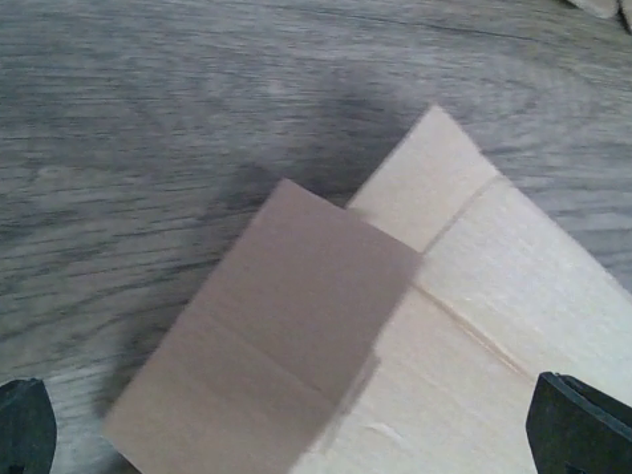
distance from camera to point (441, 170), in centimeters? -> 16.5 centimeters.
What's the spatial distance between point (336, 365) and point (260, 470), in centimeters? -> 3.0 centimeters.
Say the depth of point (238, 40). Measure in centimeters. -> 16.9 centimeters.
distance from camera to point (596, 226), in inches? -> 8.7 inches.
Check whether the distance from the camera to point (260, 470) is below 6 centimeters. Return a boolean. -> False
